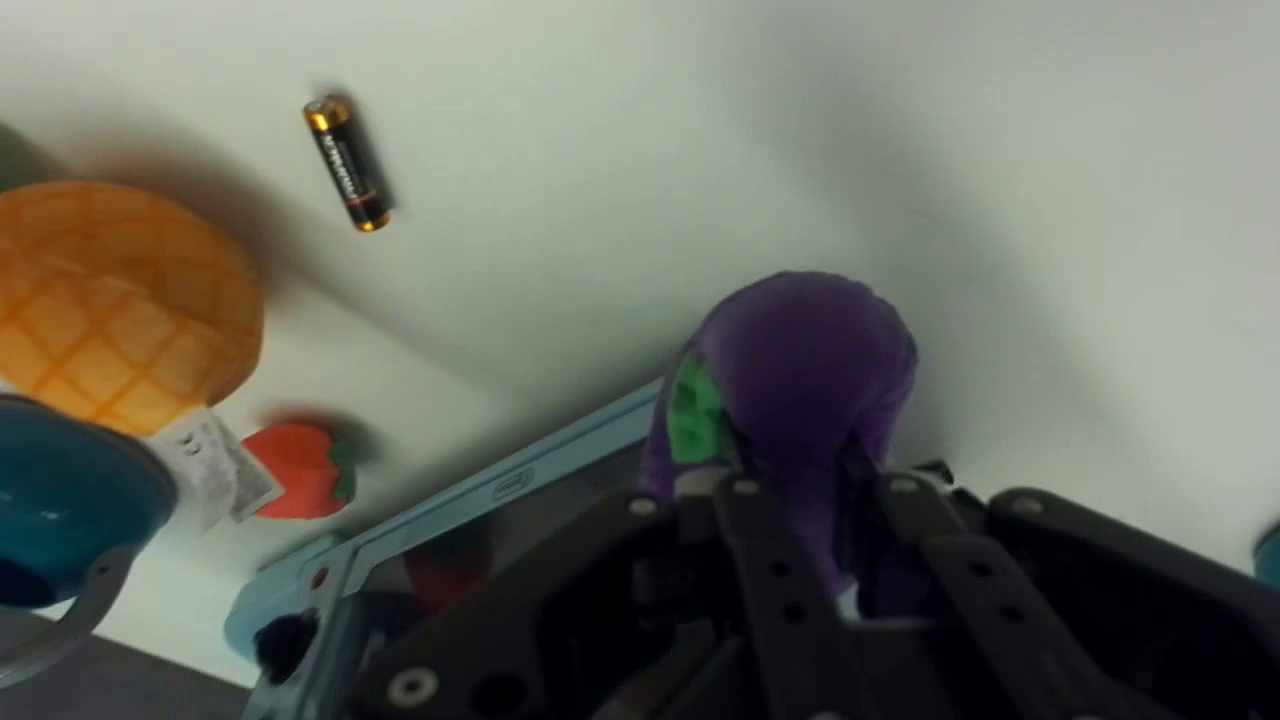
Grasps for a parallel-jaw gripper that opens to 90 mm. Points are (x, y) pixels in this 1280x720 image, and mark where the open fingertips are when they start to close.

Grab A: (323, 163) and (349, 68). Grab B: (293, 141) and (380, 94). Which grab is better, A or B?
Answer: B

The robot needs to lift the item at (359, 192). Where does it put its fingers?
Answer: [[312, 161], [399, 155]]

